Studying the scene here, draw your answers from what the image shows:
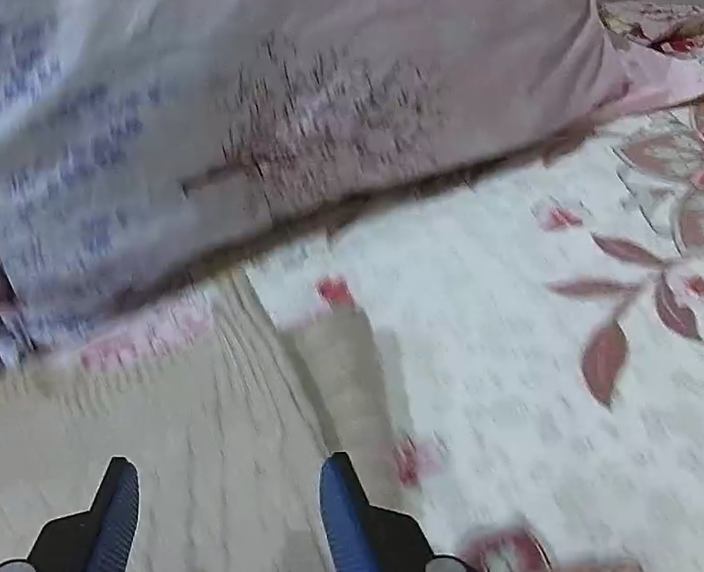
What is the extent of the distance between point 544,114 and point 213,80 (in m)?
0.172

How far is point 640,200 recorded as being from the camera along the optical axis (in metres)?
0.240

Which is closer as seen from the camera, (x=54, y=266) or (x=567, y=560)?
(x=567, y=560)

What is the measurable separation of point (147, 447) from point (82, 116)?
162 mm

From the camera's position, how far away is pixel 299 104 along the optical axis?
248mm

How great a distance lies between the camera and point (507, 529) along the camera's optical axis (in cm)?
15.5

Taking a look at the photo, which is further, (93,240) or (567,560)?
(93,240)

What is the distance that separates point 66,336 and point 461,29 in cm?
28.4

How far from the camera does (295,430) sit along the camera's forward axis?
0.617 ft

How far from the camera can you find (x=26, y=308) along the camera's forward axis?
0.300 m

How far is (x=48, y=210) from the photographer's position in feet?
0.847

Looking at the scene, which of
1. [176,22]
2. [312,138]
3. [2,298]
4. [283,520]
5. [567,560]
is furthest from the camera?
[2,298]

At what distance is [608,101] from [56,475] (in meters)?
0.365

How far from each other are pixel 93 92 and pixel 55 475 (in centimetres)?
18.7

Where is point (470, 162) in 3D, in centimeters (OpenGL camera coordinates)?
(6.6, 6.6, -28.5)

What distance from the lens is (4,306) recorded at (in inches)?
12.13

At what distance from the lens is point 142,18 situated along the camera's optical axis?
212 mm

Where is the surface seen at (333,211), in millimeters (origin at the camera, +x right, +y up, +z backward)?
(-10, 43, -310)

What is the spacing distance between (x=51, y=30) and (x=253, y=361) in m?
0.185

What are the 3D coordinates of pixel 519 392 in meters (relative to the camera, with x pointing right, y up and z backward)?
(0.063, -0.037, -0.191)

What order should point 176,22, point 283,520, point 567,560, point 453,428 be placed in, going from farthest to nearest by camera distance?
point 176,22 → point 453,428 → point 283,520 → point 567,560

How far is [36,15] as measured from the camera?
0.206 meters
